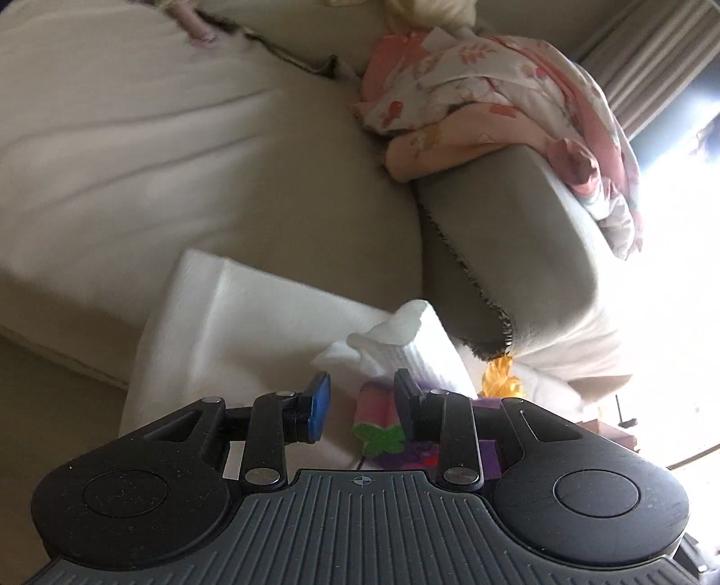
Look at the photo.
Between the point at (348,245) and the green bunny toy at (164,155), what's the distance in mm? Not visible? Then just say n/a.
n/a
How far away from the viewer does the sofa at (180,158) sit in mm? Not visible? Then just say n/a.
I'd estimate 274 mm.
Assess if the point at (473,20) is at a larger distance from the camera than the point at (95,267).
yes
